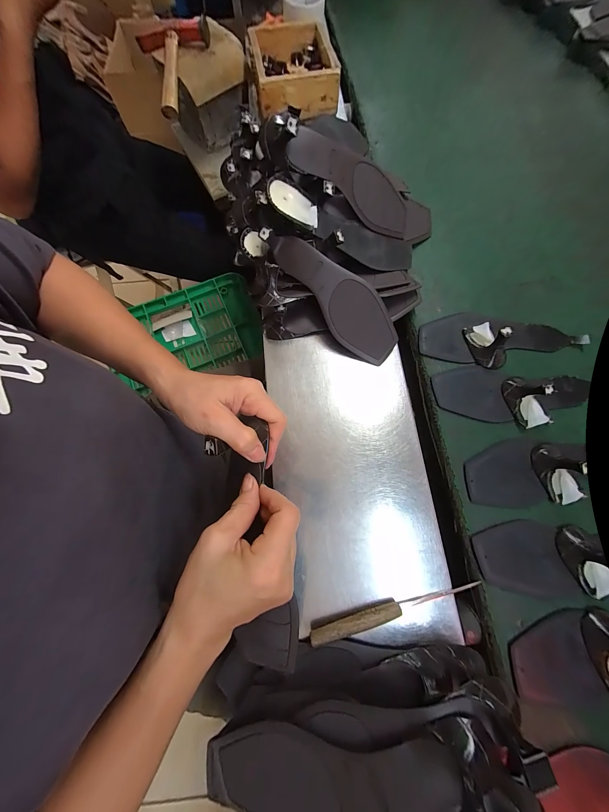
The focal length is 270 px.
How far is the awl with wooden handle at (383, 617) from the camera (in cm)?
29.2
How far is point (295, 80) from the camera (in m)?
0.502
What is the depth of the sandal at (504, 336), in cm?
39.0
